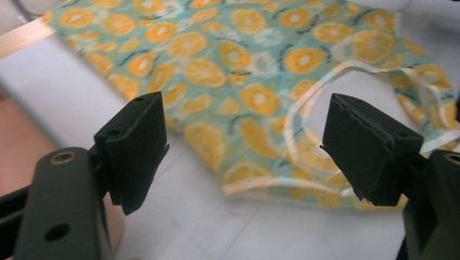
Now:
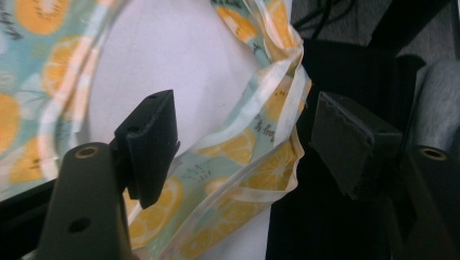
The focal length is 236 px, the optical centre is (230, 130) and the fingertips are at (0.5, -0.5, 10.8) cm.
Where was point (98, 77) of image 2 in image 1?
[318, 102]
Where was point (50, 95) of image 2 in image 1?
[293, 101]
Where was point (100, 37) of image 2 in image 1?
[325, 84]
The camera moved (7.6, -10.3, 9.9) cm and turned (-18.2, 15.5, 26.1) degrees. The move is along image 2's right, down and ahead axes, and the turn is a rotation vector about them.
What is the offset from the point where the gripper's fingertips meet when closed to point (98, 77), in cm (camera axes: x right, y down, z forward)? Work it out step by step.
Match in image 1: (318, 102)
Lens distortion: small
Corrected for the turn = (318, 102) rotated by (18.2, -15.5, -26.1) degrees = (218, 1)
Shift in x = 218 - 98 = 120 px
Pixels from centre = 218 - 230 = -12 px
Depth = (focal length × move right - pixels from centre × move ahead) / shift = (236 × 7.6 - (-12) × 9.9) / 120 = (1793.6 - (-118.8)) / 120 = 1912.4 / 120 = 15.9 cm
Right of the camera = (x - centre x) × depth / focal length = (98 - 230) × 15.9 / 236 = -8.9 cm
Down from the camera = (y - centre y) × depth / focal length = (77 - 130) × 15.9 / 236 = -3.6 cm
From the fingertips = (right, down, depth) - fingertips = (-8.9, -3.6, 15.9) - (0.5, -0.5, 10.8) = (-9.4, -3.1, 5.1) cm
Between the fingers? no
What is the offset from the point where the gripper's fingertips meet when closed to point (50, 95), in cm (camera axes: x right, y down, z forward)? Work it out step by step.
Match in image 1: (293, 101)
Lens distortion: small
Corrected for the turn = (293, 101) rotated by (18.2, -15.5, -26.1) degrees = (194, 10)
Shift in x = 194 - 50 = 144 px
Pixels from centre = 194 - 230 = -36 px
Depth = (focal length × move right - pixels from centre × move ahead) / shift = (236 × 7.6 - (-36) × 9.9) / 144 = (1793.6 - (-356.4)) / 144 = 2150 / 144 = 14.9 cm
Right of the camera = (x - centre x) × depth / focal length = (50 - 230) × 14.9 / 236 = -11.4 cm
Down from the camera = (y - centre y) × depth / focal length = (95 - 130) × 14.9 / 236 = -2.2 cm
From the fingertips = (right, down, depth) - fingertips = (-11.4, -2.2, 14.9) - (0.5, -0.5, 10.8) = (-11.9, -1.7, 4.1) cm
Between the fingers? no
